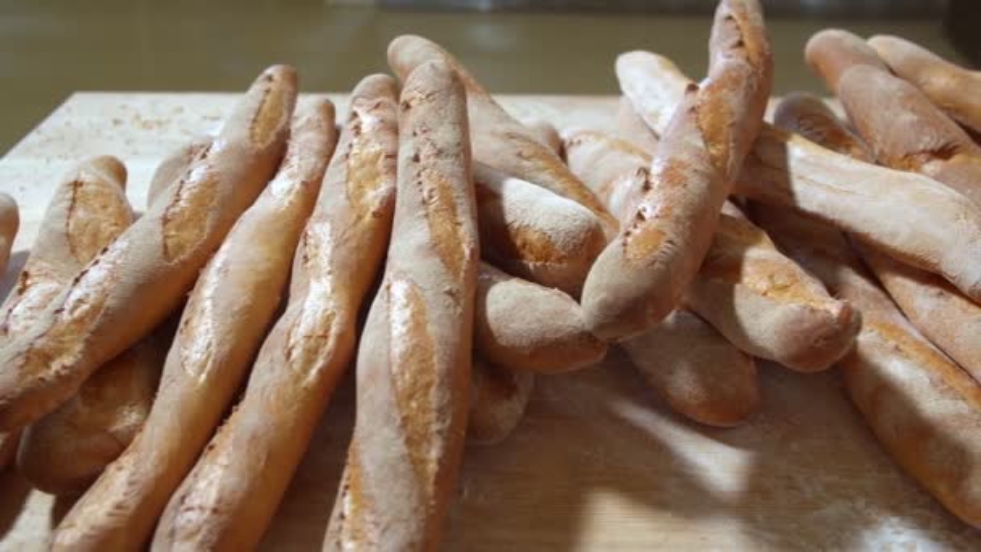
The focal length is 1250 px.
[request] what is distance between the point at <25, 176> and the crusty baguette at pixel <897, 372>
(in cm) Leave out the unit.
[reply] 91.1
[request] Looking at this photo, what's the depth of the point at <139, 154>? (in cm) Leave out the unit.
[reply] 138.4
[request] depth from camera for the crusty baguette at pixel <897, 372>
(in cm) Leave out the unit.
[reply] 96.7
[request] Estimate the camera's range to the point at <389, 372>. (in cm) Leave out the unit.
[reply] 88.9
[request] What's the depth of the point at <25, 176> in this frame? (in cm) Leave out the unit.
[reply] 133.8
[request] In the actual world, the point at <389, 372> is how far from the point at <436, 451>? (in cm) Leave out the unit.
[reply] 6.8
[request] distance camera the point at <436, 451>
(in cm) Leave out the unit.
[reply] 86.3
